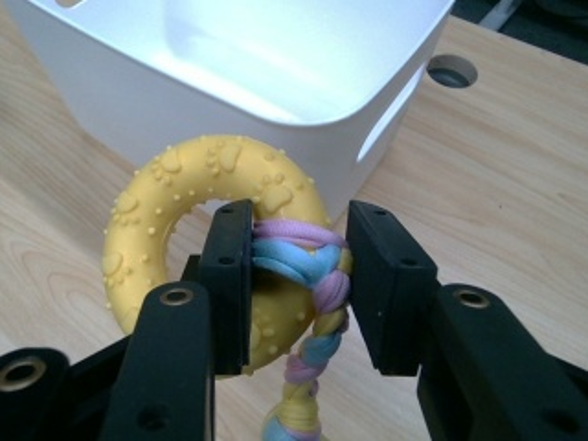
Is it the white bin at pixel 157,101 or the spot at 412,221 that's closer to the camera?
the white bin at pixel 157,101
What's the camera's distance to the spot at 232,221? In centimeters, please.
9.1 centimeters
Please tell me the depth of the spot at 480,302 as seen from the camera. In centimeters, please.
7.3 centimeters
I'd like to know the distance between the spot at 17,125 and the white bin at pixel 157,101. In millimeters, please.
236 millimeters
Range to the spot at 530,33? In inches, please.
60.2 inches
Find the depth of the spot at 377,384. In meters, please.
0.255 meters
